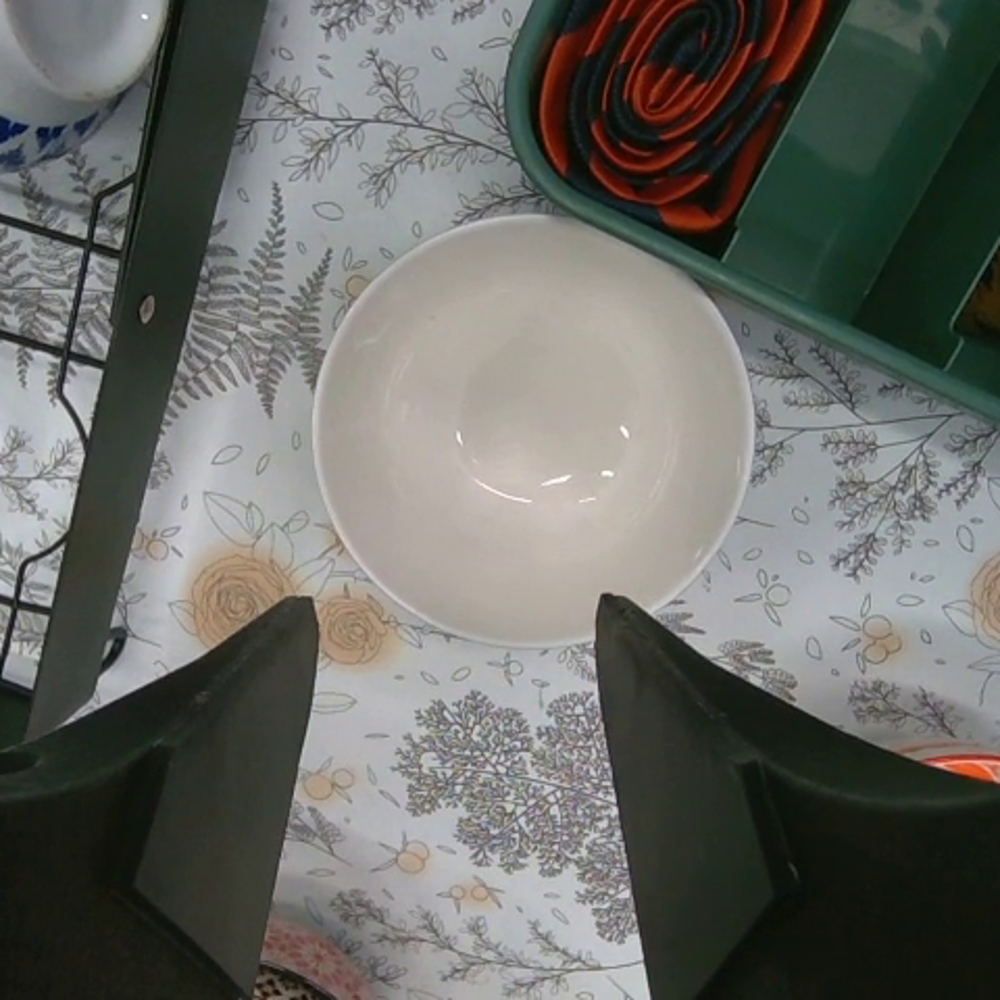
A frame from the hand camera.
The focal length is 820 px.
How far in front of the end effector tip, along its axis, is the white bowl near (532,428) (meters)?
0.120 m

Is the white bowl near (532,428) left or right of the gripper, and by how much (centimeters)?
right by 2.5 cm

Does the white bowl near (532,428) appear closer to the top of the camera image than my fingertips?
yes

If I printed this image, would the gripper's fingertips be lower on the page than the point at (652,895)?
no

